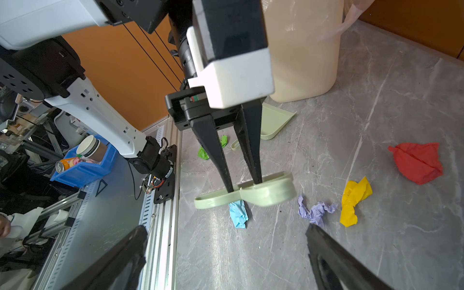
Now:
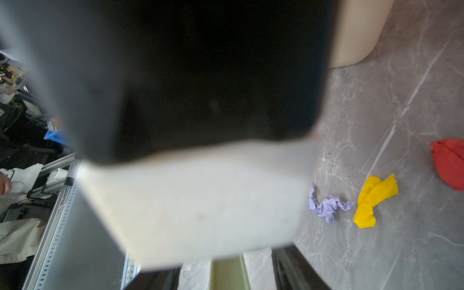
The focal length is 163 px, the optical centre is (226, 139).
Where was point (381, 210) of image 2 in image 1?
[362, 210]
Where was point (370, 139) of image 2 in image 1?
[344, 151]
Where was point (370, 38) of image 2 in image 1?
[329, 74]
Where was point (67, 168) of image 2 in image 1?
[68, 209]
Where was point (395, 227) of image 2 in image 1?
[376, 223]
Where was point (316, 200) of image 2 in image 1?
[306, 208]
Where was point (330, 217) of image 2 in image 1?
[319, 220]
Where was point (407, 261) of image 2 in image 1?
[391, 253]
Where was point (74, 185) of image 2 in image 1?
[74, 225]
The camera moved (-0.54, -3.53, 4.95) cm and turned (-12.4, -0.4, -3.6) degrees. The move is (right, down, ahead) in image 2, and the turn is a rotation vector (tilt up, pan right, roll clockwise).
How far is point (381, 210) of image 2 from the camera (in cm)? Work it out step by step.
Match in image 1: (362, 210)
Lens distortion: small, but non-square pixels can throw off triangulation
Depth ≈ 24.8 cm
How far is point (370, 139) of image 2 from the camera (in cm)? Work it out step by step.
Match in image 1: (344, 151)
Lens distortion: small
Corrected for the turn = (344, 151) rotated by (12.4, 0.4, 3.6) degrees = (346, 123)
Disparity in x = 346 - 370 = -24 px
Pixels from centre = 346 - 226 = 120 px
Depth = (focal length * move right - pixels from centre * move ahead) / disparity = (163 * (-0.54) - 120 * 4.95) / (-24) = (-88.02 - 594) / (-24) = -682.02 / (-24) = 28.4 cm
